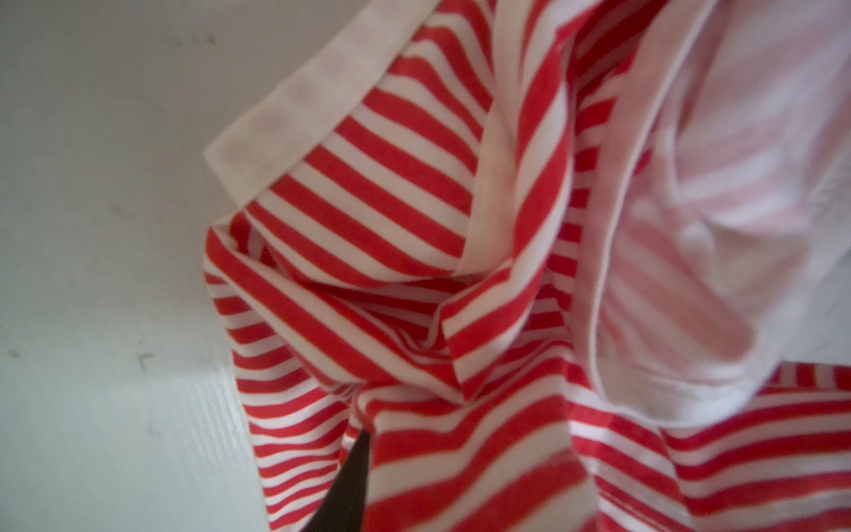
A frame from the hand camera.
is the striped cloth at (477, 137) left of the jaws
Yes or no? No.
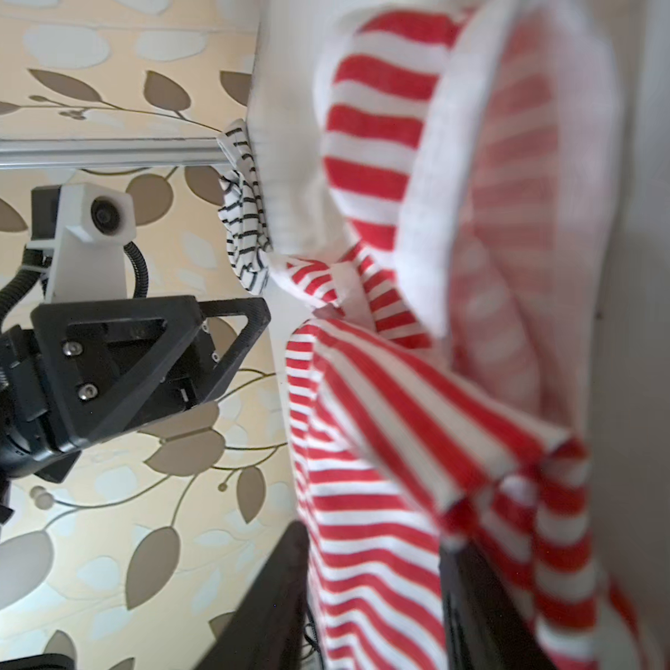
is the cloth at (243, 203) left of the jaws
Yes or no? Yes.
